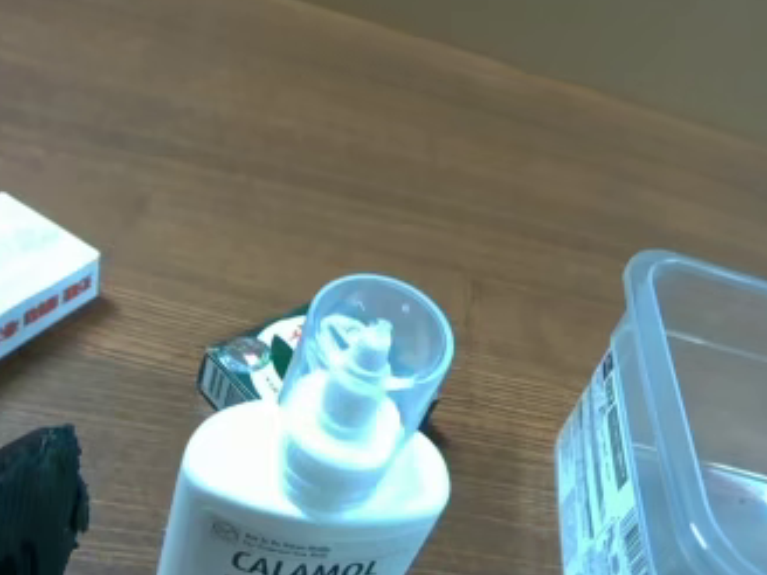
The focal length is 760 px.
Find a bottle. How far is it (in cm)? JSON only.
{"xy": [314, 485], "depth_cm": 15.2}
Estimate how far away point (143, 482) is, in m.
0.252
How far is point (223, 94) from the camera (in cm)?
45.6
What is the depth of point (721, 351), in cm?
30.0
